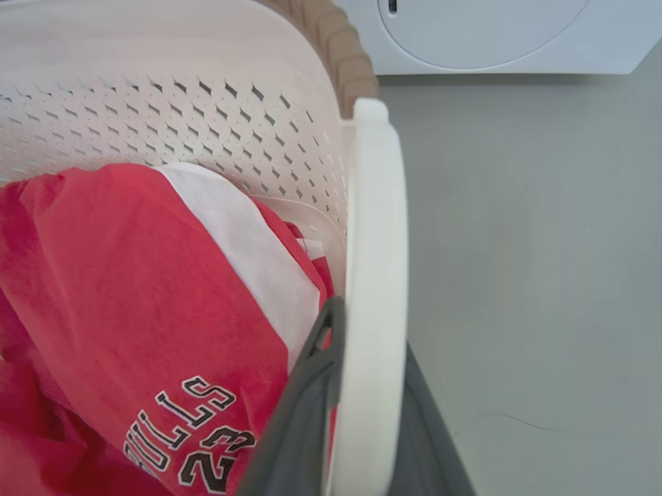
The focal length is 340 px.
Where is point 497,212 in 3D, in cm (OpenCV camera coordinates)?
(10.5, -2.2, 20.7)

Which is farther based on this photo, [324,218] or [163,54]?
[324,218]

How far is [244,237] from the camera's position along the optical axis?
0.571ft

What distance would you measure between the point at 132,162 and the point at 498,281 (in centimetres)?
23.1

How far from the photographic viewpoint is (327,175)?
0.172m

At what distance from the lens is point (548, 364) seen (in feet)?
0.662

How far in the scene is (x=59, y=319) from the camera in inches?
6.32

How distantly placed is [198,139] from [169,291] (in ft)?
0.259

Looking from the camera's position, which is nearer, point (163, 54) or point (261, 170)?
point (163, 54)

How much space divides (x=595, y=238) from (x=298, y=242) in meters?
0.183

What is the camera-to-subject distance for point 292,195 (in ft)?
0.655

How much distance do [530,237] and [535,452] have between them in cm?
13.1

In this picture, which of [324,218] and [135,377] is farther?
[324,218]

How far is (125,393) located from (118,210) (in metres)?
0.089

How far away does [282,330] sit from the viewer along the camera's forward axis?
161 millimetres

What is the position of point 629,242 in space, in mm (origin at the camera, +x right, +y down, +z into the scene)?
(187, -3, 197)

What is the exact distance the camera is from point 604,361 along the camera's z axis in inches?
7.76

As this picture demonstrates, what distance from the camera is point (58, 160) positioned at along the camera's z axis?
0.649ft

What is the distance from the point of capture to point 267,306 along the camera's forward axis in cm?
16.1

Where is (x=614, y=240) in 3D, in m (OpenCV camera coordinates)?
(0.177, -0.005, 0.198)

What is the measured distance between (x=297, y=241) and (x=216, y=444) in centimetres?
10.1
